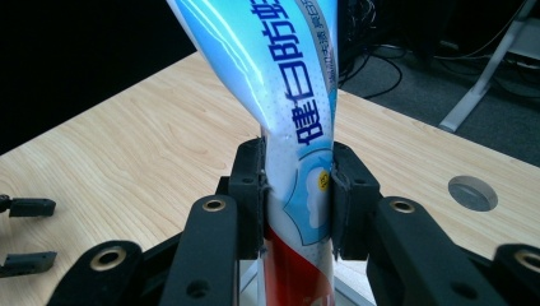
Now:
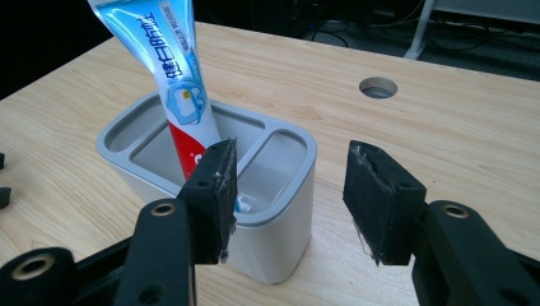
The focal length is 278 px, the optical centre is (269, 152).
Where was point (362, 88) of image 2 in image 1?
[450, 186]
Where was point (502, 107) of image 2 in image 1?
out of view
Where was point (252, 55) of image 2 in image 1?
hidden
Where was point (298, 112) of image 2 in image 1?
hidden
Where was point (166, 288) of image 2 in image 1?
on the gripper
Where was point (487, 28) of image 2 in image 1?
out of view
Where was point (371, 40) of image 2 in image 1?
[428, 72]
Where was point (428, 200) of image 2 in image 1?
out of view
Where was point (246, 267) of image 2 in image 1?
out of view
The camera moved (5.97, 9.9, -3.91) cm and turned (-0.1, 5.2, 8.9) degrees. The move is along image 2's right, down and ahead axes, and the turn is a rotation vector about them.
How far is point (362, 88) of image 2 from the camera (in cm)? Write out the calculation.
Match in image 1: (450, 186)
Lens distortion: small
Without the rotation = (450, 186) rotated by (0.1, -5.2, -8.9) degrees = (419, 159)
Disparity in y = 159 - 88 = 71 px
Pixels from centre = 159 - 152 = 7 px
Depth = (focal length × move down - pixels from centre × move ahead) / disparity = (278 × 9.9 - 7 × (-3.91)) / 71 = (2752.2 - (-27.37)) / 71 = 2779.57 / 71 = 39.1 cm
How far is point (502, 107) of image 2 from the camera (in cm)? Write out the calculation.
Match in image 1: out of view, so can't triangulate
Depth by eye ≈ 32.4 cm
